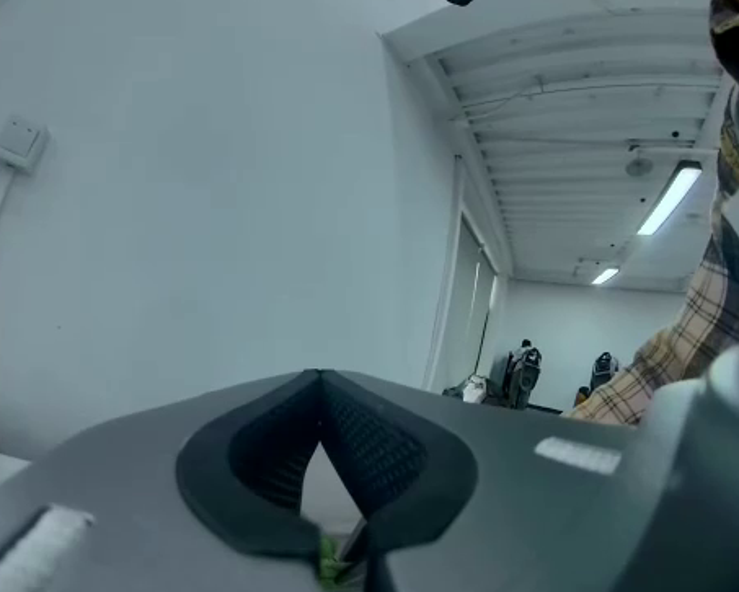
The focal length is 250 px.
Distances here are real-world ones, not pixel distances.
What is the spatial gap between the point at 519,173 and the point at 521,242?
5.734 feet

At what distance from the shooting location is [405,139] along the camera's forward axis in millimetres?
1044

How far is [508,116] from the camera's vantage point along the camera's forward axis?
1391 millimetres

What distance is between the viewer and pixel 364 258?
0.905 metres

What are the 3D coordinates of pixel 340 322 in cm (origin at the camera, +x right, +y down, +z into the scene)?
(-9.9, 9.1, 85.1)

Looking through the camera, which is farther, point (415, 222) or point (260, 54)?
point (415, 222)

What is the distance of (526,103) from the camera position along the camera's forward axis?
1.234m

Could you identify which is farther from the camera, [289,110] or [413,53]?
[413,53]

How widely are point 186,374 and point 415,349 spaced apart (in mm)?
1201

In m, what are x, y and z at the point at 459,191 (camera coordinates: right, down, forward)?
(0.685, -0.743, 1.709)

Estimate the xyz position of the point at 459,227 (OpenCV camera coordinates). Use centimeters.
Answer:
(66.1, -47.7, 173.7)

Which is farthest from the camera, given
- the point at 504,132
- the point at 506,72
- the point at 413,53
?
the point at 504,132

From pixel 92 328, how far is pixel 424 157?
152.4cm

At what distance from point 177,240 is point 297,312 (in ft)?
1.242

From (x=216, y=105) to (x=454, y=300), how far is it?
2504 millimetres

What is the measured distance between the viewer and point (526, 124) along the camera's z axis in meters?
1.419

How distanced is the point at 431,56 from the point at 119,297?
5.578ft

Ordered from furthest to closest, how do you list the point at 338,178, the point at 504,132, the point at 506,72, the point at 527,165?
the point at 527,165 → the point at 504,132 → the point at 506,72 → the point at 338,178

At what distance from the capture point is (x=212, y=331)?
48.7 cm

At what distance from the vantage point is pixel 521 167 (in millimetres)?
1904

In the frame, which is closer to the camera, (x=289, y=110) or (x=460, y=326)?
(x=289, y=110)

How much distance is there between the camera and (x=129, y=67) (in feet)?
0.658

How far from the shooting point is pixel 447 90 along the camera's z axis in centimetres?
117.4
